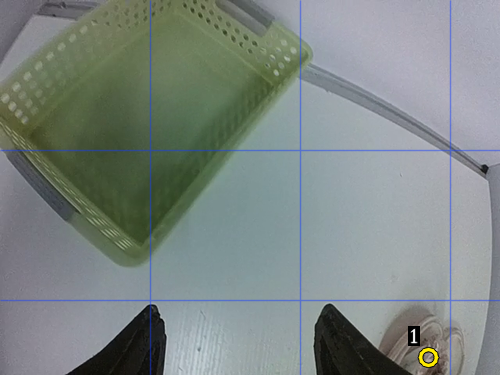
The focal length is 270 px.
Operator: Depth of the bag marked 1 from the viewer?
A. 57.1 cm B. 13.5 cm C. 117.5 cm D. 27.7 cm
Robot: D.
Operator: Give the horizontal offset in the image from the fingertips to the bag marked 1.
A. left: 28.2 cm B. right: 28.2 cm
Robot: B.
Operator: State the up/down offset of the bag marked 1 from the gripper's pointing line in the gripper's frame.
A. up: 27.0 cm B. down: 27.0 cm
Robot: B.
